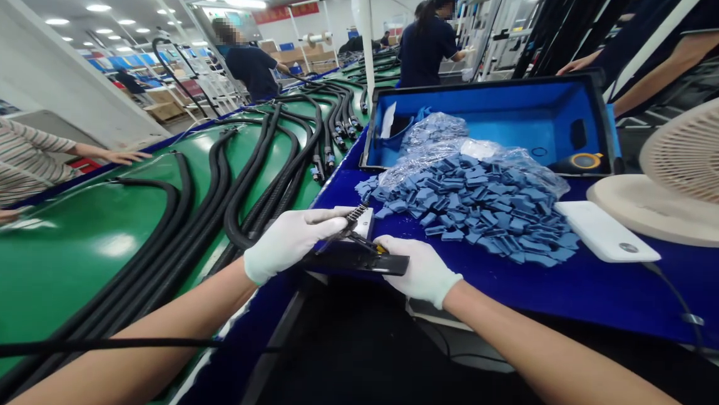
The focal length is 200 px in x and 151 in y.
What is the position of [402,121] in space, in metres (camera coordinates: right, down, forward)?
(0.174, -0.430, 0.767)

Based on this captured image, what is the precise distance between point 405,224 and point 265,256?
0.294 meters

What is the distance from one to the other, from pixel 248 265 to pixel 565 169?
72.4cm

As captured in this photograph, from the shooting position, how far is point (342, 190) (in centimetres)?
56.6

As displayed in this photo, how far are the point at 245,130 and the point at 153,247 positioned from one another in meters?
1.231

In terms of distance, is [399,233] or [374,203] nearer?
[399,233]

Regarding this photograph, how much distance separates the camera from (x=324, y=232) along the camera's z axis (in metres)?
0.277

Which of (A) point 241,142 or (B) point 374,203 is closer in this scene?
(B) point 374,203

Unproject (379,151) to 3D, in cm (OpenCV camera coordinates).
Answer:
(8.0, -27.2, 77.5)

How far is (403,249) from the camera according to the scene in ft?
0.950

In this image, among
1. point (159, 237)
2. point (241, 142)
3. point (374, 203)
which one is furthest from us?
point (241, 142)

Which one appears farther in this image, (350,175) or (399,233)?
(350,175)

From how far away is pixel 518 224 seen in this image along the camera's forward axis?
35.7cm

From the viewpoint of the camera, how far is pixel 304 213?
0.955 ft

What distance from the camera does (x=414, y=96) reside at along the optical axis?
698mm

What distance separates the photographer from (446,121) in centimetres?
59.2

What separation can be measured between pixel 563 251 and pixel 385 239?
30.5 cm

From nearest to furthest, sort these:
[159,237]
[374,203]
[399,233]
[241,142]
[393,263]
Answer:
[393,263] → [399,233] → [374,203] → [159,237] → [241,142]

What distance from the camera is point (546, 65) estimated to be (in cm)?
131.8

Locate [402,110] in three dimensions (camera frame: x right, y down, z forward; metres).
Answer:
(0.166, -0.472, 0.742)

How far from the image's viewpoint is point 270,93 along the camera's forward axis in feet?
6.834

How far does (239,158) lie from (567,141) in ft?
4.292

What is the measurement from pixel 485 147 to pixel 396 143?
350mm
